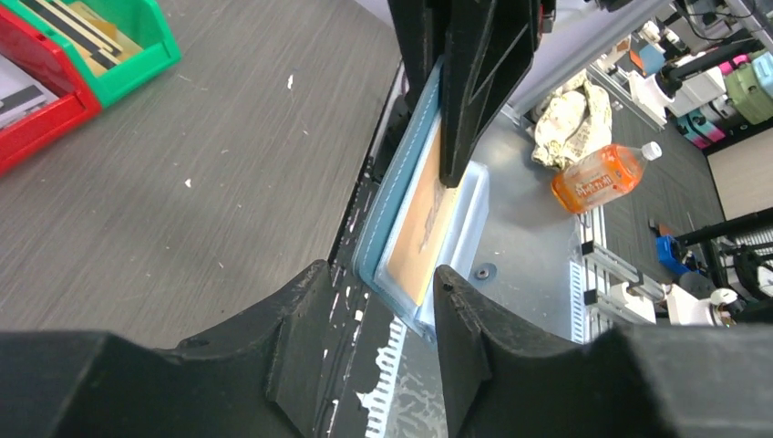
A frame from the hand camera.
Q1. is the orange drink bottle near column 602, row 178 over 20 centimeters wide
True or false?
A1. false

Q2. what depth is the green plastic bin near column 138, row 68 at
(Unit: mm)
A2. approx. 440 millimeters

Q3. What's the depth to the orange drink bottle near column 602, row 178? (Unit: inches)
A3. approx. 30.1 inches

